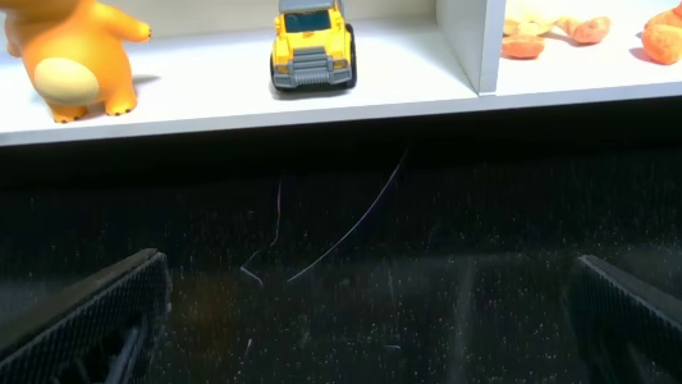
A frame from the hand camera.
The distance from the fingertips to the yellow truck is 23.3 centimeters.
